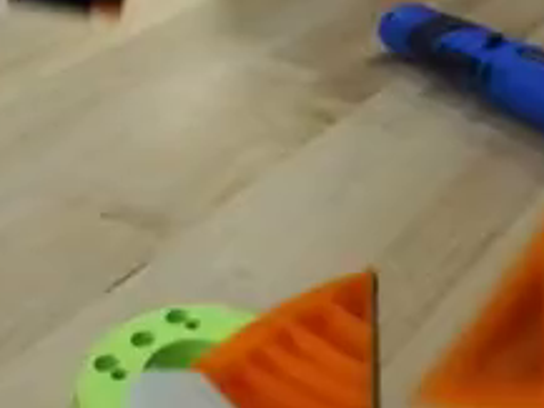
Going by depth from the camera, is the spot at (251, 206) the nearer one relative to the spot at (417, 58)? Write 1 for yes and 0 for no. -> 1
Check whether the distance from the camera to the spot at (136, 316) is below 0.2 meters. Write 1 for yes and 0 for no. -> 0
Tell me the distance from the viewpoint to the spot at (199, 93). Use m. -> 0.609 meters.
